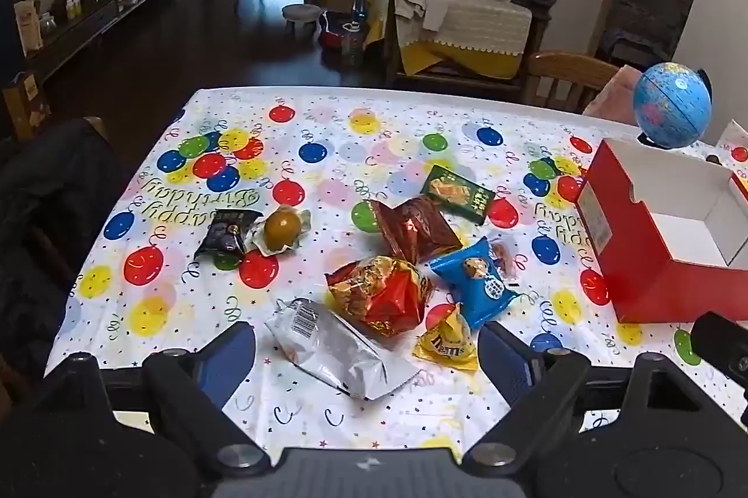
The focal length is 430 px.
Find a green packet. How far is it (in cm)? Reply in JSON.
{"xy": [459, 196], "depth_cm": 51.0}
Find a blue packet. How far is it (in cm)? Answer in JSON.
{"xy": [472, 274], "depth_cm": 40.4}
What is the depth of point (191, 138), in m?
0.578
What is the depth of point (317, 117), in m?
0.643
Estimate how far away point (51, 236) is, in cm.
54.0
